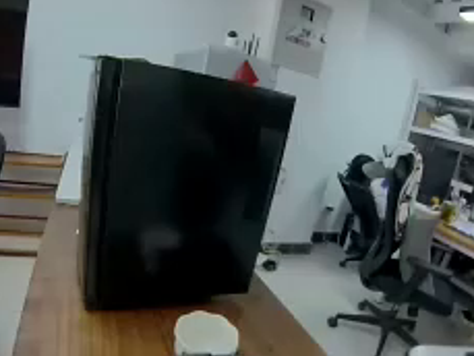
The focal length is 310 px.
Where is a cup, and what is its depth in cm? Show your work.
Pixel: (205, 334)
Opposite edges: (174, 333), (237, 333)
Apparent size = 237 - 174 = 63 px
Actual size ≈ 10.6 cm
Distance from the camera = focal length * actual size / apparent size = 310 * 10.6 / 63 = 52.2 cm
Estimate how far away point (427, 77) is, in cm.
292.4
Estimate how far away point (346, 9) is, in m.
2.17
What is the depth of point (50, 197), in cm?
201.1
